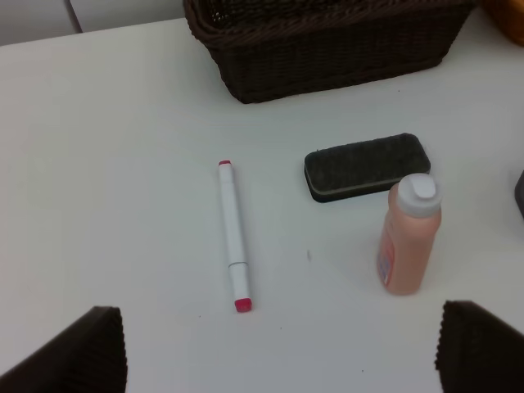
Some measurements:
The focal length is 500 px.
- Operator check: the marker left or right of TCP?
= left
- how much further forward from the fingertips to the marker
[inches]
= 10.5
